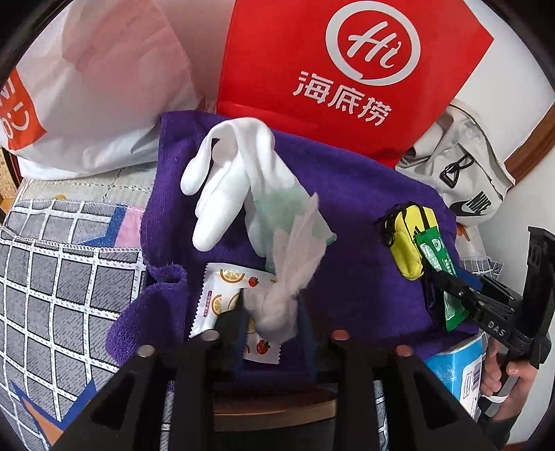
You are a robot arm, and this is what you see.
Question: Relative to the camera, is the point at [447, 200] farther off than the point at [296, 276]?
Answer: Yes

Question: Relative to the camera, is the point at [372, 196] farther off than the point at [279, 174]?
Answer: Yes

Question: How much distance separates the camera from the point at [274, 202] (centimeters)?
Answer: From where the picture was taken, the point at [274, 202] is about 13.4 cm away.

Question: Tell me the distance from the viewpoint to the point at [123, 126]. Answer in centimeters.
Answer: The point at [123, 126] appears at a camera distance of 11.4 cm.

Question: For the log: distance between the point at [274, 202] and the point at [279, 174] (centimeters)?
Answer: In the real scene, the point at [274, 202] and the point at [279, 174] are separated by 1.8 cm, point to point.

